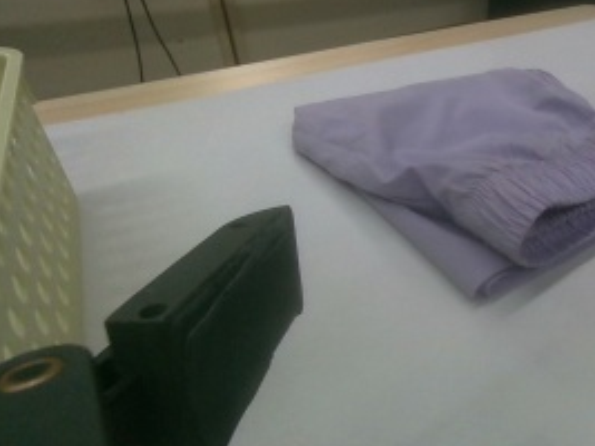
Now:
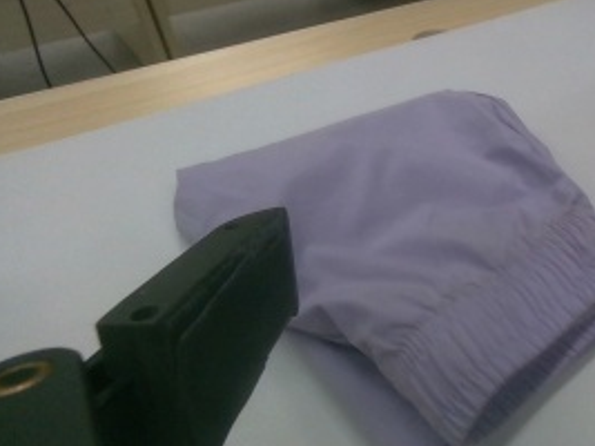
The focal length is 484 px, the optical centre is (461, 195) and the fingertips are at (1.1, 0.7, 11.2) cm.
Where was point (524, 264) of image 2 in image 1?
[567, 159]
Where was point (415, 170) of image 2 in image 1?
[479, 111]
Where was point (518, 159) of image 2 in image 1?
[561, 105]
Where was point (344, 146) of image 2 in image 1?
[423, 95]
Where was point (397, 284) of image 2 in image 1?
[469, 161]
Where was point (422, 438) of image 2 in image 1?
[488, 260]
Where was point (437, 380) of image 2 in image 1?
[502, 207]
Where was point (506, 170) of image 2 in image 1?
[553, 115]
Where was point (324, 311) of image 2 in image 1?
[415, 171]
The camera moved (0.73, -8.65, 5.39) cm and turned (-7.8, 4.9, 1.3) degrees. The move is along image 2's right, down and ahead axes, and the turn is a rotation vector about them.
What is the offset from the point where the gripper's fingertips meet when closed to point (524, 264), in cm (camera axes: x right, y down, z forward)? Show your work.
In image 1: (567, 159)
Lens distortion: small
With the camera's turn undone = (567, 159) rotated by (7.8, -4.9, -1.3) degrees = (524, 91)
Shift in y = 91 - 264 = -173 px
Pixels from centre = 91 - 195 = -104 px
Depth = (focal length × move down - pixels from centre × move ahead) / shift = (484 × (-8.65) - (-104) × 5.39) / (-173) = (-4186.6 - (-560.56)) / (-173) = -3626.04 / (-173) = 21.0 cm
Right of the camera = (x - centre x) × depth / focal length = (524 - 461) × 21.0 / 484 = 2.7 cm
Down from the camera = (y - centre y) × depth / focal length = (264 - 195) × 21.0 / 484 = 3.0 cm
From the fingertips = (right, down, depth) - fingertips = (2.7, 3.0, 21.0) - (1.1, 0.7, 11.2) = (1.6, 2.3, 9.8) cm
Between the fingers? no
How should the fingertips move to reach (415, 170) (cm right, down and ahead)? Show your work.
In image 1: (479, 111)
Lens distortion: small
With the camera's turn undone = (479, 111) rotated by (7.8, -4.9, -1.3) degrees = (435, 41)
Shift in y = 41 - 170 = -129 px
Pixels from centre = 41 - 195 = -154 px
Depth = (focal length × move down - pixels from centre × move ahead) / shift = (484 × (-8.65) - (-154) × 5.39) / (-129) = (-4186.6 - (-830.06)) / (-129) = -3356.54 / (-129) = 26.0 cm
Right of the camera = (x - centre x) × depth / focal length = (415 - 461) × 26.0 / 484 = -2.5 cm
Down from the camera = (y - centre y) × depth / focal length = (170 - 195) × 26.0 / 484 = -1.3 cm
From the fingertips = (right, down, depth) - fingertips = (-2.5, -1.3, 26.0) - (1.1, 0.7, 11.2) = (-3.6, -2.0, 14.8) cm
Between the fingers? no
